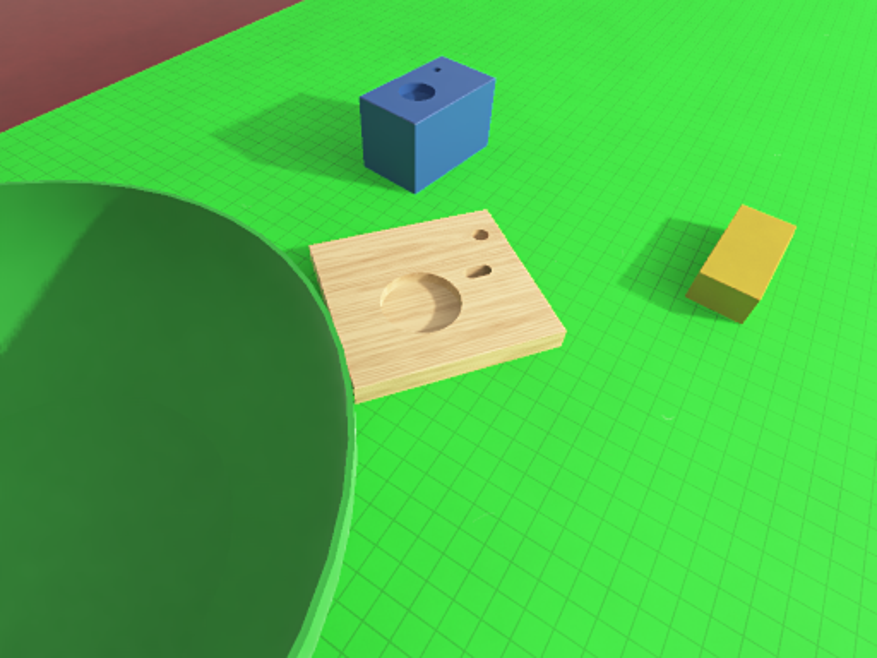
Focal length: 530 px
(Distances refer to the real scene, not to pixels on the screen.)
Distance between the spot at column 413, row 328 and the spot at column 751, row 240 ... 19 cm
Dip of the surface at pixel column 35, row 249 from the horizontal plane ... 73 deg
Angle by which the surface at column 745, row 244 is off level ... 0 deg
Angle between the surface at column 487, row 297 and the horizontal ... 0 deg
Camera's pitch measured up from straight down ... 39 deg
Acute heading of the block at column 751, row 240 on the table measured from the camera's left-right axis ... 53 deg
